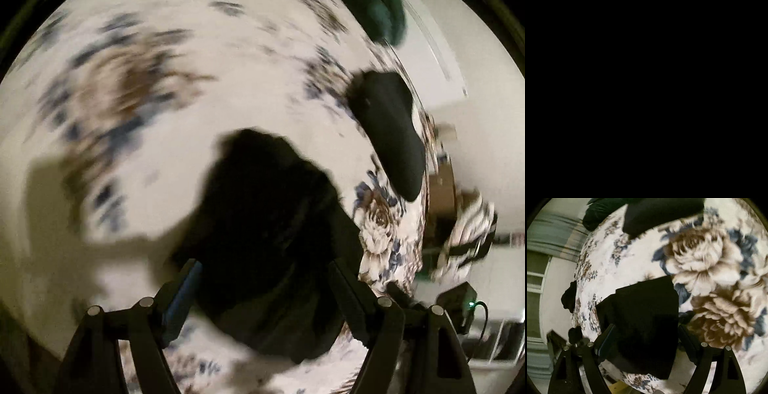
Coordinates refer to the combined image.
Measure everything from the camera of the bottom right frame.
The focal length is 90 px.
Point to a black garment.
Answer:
[646, 319]

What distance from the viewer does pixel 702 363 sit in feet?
0.141

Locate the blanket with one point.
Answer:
[707,258]

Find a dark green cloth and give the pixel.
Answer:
(597, 213)
